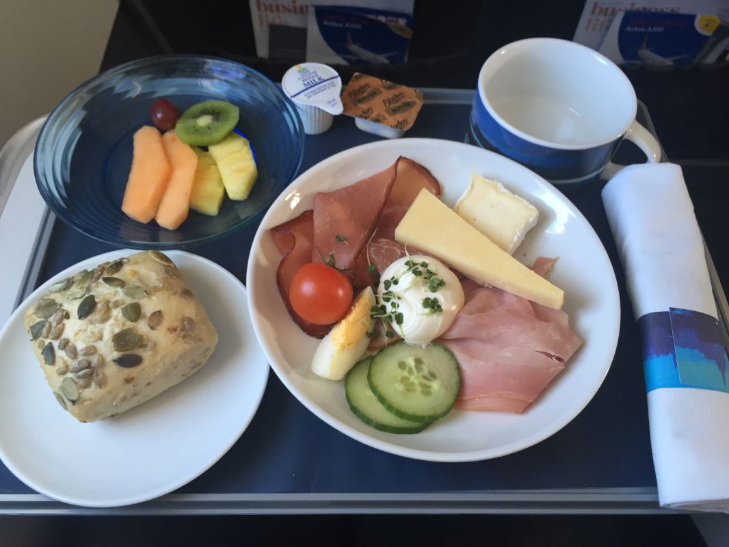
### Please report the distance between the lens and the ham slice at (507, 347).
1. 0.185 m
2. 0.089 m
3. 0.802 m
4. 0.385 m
4

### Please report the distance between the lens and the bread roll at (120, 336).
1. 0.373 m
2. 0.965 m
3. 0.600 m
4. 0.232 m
1

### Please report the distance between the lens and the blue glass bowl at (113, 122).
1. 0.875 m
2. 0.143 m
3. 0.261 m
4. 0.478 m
4

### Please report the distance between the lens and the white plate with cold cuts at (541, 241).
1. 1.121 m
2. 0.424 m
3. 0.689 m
2

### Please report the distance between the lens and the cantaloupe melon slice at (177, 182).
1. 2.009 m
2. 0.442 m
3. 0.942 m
2

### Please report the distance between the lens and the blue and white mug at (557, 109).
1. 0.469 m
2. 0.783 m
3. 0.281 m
1

